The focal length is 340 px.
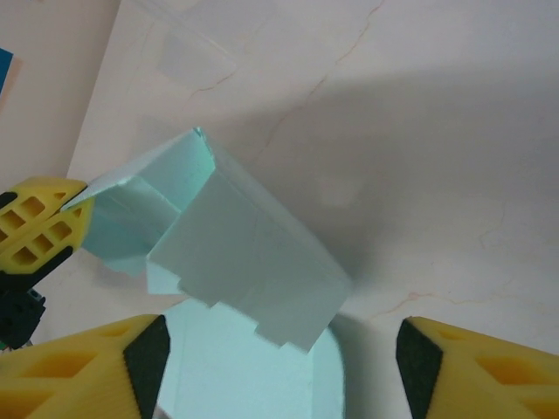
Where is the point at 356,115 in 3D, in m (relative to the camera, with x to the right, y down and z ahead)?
(0.052, -0.062, 0.226)

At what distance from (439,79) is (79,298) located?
506 mm

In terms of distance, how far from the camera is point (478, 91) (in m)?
0.177

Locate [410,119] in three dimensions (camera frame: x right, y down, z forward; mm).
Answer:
(77, -53, 199)

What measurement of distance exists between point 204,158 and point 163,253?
0.169ft

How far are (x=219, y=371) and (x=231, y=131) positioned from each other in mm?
204

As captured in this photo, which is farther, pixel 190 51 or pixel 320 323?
pixel 190 51

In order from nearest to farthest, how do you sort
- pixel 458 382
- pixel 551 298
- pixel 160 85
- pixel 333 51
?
pixel 458 382 → pixel 551 298 → pixel 333 51 → pixel 160 85

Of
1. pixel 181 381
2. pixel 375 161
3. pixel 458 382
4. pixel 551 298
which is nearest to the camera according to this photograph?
pixel 458 382

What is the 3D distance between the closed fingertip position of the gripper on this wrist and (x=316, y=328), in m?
0.068

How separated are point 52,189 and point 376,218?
0.635ft

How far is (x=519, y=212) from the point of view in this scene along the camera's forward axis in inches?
6.01

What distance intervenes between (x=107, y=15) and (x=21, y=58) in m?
0.198

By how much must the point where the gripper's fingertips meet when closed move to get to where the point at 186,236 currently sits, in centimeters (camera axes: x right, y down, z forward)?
(-3.3, -2.4, 2.5)

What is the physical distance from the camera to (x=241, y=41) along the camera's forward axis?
34.3cm

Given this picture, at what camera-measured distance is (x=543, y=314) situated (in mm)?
139

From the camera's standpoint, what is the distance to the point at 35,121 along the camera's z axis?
65.4cm

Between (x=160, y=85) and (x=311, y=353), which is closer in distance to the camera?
(x=311, y=353)

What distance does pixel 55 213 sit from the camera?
20.6cm

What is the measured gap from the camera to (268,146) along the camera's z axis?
11.00 inches

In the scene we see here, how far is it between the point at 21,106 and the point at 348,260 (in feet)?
2.342

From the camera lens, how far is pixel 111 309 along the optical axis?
403mm

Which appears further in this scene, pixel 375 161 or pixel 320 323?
pixel 375 161

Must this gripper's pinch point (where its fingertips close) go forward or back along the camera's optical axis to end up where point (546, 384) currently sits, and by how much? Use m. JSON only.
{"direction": "back", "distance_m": 0.035}

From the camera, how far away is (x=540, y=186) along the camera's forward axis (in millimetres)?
150

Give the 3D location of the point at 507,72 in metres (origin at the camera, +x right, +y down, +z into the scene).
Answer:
(0.114, -0.069, 0.170)

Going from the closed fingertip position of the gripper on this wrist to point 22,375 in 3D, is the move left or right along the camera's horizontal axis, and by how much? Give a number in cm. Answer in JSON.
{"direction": "left", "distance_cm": 4.7}
